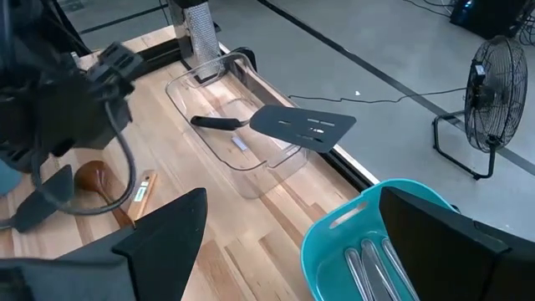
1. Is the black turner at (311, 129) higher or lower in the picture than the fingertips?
higher
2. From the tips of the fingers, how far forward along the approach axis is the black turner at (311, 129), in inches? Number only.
11.3
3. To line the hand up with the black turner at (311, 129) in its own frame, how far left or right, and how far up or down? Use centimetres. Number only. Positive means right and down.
[4.6, 5.5]
